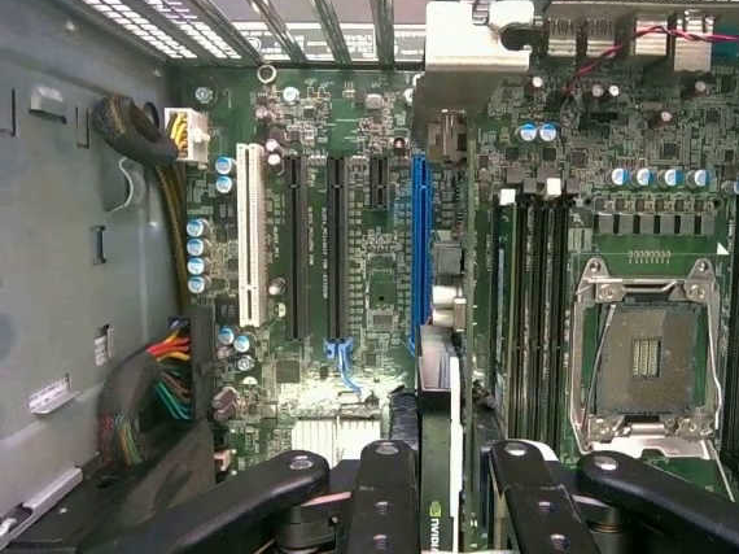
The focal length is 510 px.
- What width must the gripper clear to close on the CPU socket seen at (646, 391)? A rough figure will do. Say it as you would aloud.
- Seventy-four millimetres
